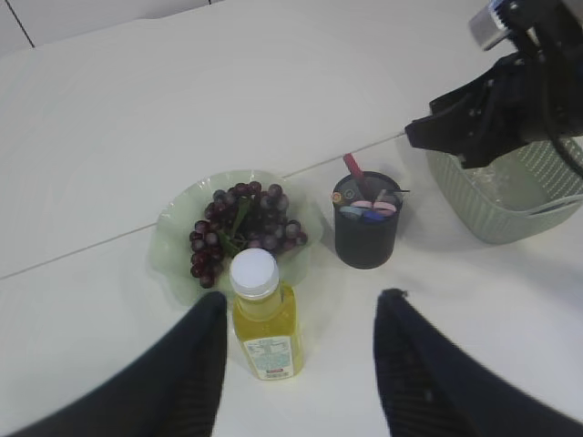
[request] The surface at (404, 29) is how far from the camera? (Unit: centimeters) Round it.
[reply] 92 cm.
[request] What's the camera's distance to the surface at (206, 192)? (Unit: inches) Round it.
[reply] 25 in.
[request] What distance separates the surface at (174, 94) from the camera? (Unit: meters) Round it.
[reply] 0.85 m.
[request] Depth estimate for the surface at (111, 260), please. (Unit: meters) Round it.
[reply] 0.63 m.
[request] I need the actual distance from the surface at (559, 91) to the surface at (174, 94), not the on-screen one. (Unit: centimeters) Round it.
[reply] 67 cm.
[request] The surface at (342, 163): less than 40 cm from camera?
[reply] No.
